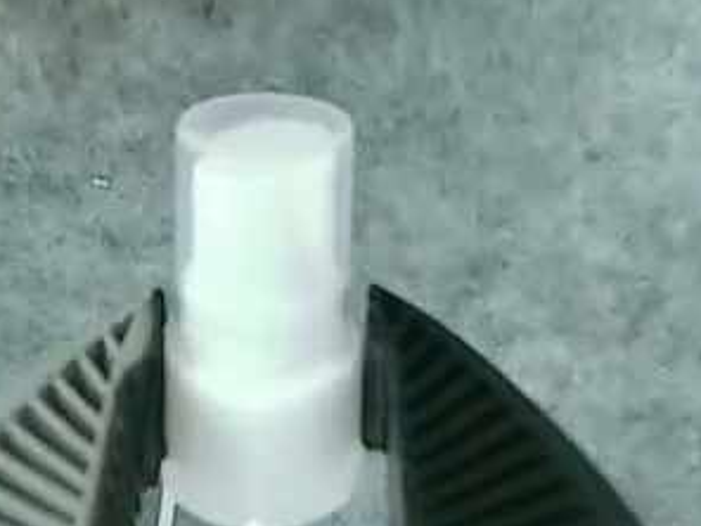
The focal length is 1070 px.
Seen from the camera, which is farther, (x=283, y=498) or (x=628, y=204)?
(x=628, y=204)

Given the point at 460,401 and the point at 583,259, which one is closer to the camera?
the point at 460,401

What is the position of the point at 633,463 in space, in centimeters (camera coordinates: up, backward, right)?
(-4.8, -27.0, 6.9)

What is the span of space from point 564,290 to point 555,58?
5.4 cm

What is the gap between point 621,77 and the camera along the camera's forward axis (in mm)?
237

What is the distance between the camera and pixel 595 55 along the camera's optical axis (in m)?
0.234

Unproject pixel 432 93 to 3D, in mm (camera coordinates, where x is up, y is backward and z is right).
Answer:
(36, -228, 17)

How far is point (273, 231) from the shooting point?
0.366 ft

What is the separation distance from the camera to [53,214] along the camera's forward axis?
0.213m

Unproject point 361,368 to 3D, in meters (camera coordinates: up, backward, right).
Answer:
(-0.012, -0.126, 0.001)

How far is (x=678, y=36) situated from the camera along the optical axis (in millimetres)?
238

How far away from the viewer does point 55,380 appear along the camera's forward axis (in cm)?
11.3

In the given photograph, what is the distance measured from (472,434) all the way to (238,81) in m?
0.125

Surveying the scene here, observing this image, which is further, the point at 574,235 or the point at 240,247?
the point at 574,235

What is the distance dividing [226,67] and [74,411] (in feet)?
0.386

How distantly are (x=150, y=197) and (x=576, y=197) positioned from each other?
0.314 feet

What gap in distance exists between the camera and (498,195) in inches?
9.43

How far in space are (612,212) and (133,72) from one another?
0.112m

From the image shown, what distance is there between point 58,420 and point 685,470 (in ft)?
0.667

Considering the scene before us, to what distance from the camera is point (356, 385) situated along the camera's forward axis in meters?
0.126

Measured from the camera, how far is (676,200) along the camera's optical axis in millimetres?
250
